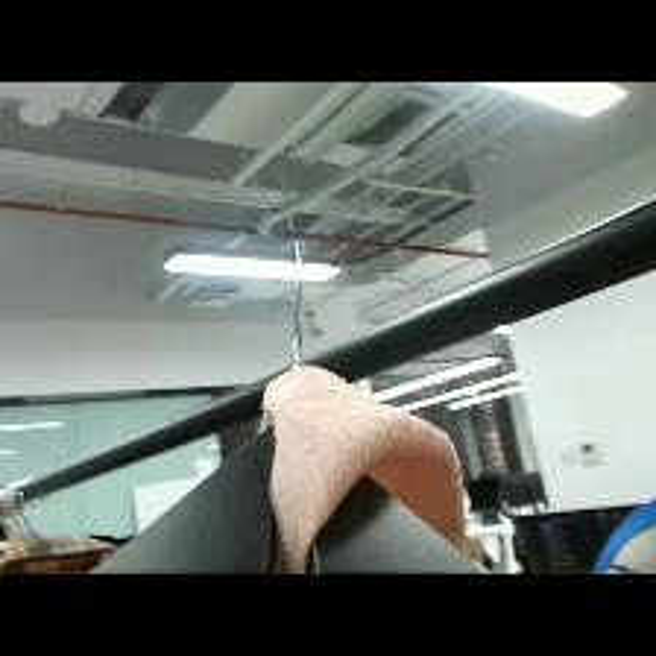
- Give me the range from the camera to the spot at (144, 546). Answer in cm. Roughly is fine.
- 15 cm
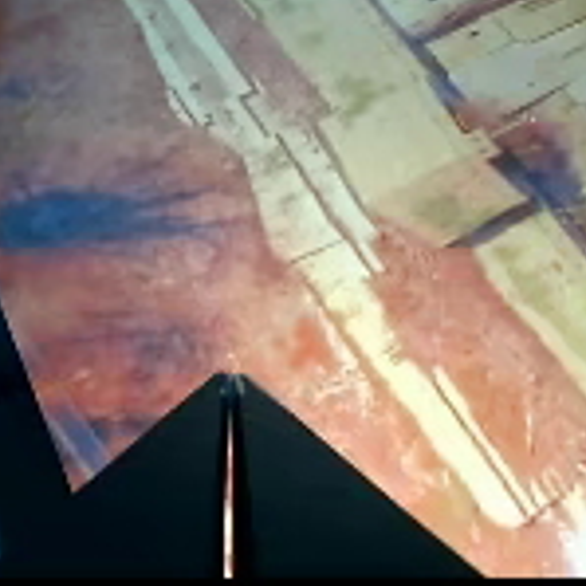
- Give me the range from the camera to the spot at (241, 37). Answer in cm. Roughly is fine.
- 54 cm
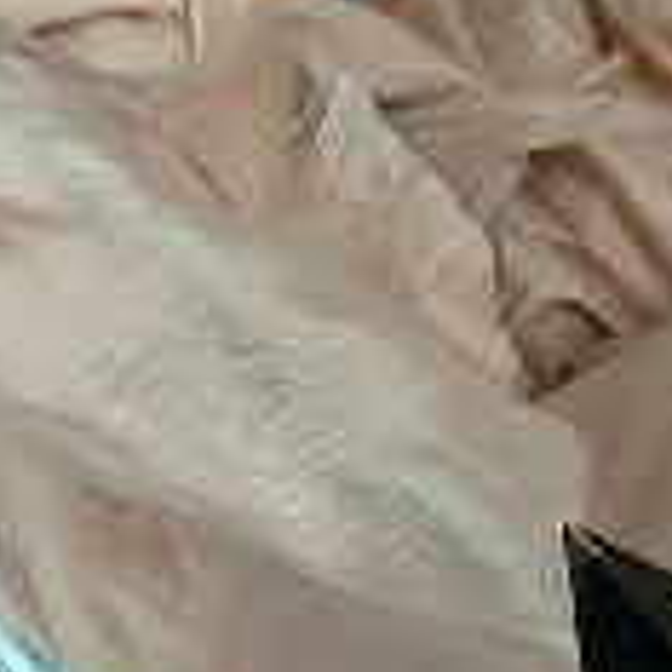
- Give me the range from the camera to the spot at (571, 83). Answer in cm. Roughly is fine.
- 46 cm
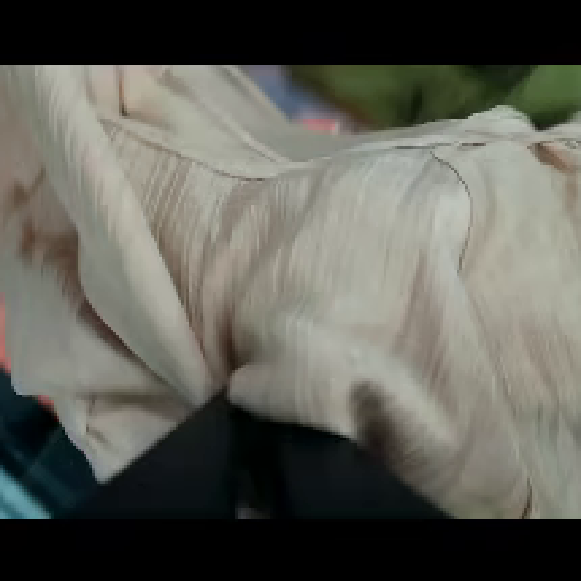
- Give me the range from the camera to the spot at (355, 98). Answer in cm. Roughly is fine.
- 59 cm
